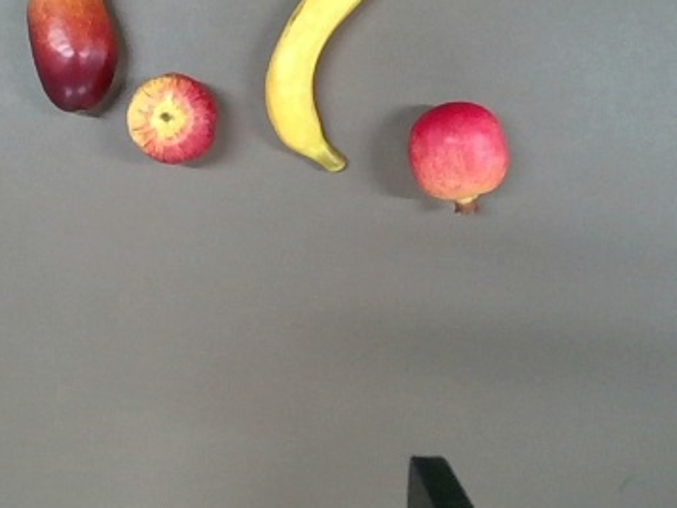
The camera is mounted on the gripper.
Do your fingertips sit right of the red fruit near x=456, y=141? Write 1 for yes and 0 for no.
0
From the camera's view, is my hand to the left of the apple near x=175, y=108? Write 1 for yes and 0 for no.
0
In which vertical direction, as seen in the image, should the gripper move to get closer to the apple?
up
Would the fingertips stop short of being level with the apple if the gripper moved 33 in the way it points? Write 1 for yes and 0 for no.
0
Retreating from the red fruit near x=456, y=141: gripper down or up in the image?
down
